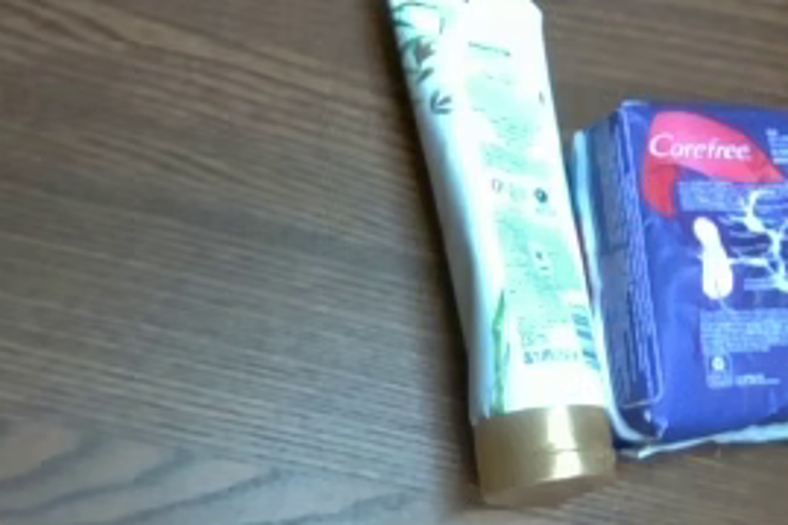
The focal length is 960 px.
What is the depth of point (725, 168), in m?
0.347
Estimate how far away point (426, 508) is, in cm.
34.6
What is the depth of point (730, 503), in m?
0.379
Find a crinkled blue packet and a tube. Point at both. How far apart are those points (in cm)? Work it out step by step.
Crinkled blue packet: at (751, 265), depth: about 34.1 cm
Tube: at (470, 33), depth: about 36.5 cm
Offset across the image: about 13.6 cm
Depth offset = 36.5 - 34.1 = 2.4 cm
Total distance = sqrt(offset across the image^2 + depth offset^2) = sqrt(13.6^2 + 2.4^2) = 13.8 cm
